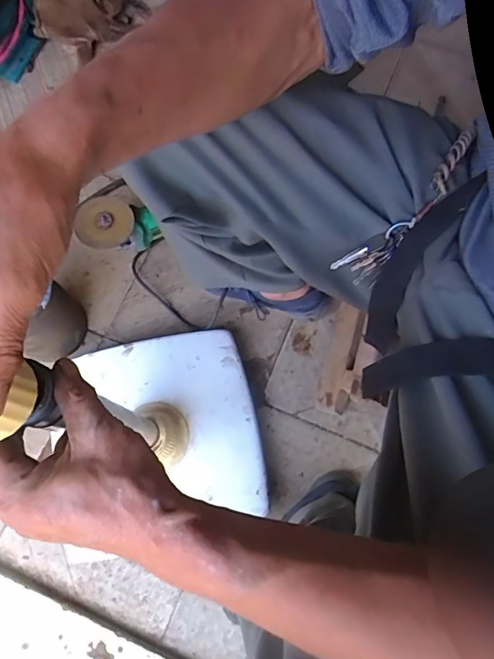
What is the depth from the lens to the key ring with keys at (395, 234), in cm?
45.9
